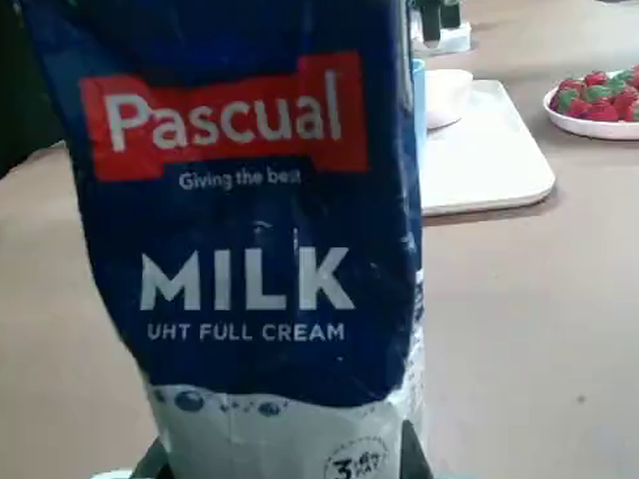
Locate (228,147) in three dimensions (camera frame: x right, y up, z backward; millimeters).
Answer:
(-16, 16, -87)

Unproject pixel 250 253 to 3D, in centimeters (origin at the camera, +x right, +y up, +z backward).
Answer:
(-1.2, -0.3, -9.1)

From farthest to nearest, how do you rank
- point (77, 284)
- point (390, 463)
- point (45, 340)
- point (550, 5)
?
point (550, 5)
point (77, 284)
point (45, 340)
point (390, 463)

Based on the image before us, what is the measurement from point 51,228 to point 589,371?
0.598m

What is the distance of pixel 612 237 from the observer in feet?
1.220

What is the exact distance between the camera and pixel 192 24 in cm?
7.9

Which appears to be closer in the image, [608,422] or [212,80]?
[212,80]

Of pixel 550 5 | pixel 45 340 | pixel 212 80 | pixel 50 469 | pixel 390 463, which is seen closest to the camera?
pixel 212 80

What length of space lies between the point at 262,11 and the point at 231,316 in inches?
2.02

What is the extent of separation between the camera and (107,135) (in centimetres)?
8.5

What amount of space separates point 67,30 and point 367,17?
46mm

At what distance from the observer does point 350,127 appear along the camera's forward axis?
3.26 inches

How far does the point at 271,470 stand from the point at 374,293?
0.043 meters

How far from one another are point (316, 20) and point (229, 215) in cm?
3.5

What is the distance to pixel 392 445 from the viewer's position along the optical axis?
10.3 centimetres

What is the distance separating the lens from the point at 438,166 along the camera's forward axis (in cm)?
53.2

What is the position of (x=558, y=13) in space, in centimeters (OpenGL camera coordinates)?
(51.9, 48.9, -110.8)

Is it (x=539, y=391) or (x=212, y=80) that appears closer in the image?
(x=212, y=80)

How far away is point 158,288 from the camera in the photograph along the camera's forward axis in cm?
9.2

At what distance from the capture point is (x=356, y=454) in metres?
0.098

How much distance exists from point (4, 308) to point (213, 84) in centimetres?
48.3

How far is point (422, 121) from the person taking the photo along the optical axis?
1.713 feet
